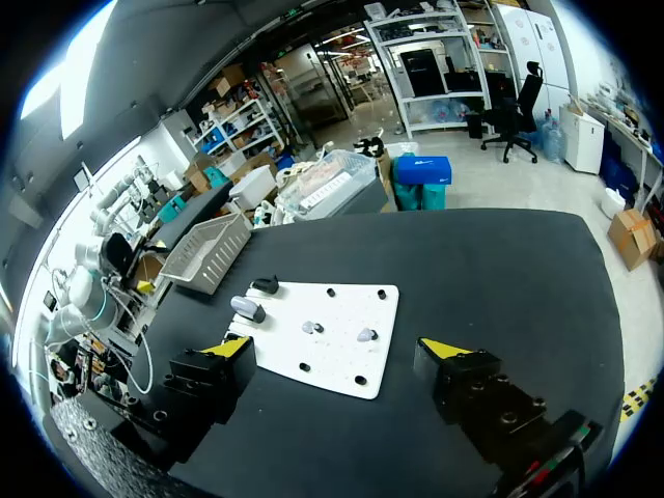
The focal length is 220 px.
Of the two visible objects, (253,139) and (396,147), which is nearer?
(396,147)

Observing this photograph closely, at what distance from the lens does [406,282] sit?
1.008 feet

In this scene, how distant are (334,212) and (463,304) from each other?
22.48 inches

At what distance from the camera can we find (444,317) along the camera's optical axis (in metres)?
0.248

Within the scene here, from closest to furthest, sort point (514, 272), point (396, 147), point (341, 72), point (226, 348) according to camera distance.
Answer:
1. point (226, 348)
2. point (514, 272)
3. point (396, 147)
4. point (341, 72)

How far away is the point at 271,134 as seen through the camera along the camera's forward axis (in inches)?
120.78

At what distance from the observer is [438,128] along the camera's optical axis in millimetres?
2428

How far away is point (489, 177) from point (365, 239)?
181.2 cm

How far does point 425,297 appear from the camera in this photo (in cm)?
27.9

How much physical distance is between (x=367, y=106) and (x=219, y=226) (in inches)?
225.76

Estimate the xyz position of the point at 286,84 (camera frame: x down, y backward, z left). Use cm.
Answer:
(-297.4, -274.2, 83.6)

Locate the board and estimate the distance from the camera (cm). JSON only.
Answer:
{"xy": [342, 357], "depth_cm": 26.1}

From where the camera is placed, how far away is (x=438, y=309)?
0.259 m

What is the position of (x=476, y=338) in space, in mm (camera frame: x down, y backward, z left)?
(94, -211, -168)

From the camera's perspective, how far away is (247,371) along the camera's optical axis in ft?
0.291

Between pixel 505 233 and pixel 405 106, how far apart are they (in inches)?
115.35

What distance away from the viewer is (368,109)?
4435 mm

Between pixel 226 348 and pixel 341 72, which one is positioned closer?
pixel 226 348
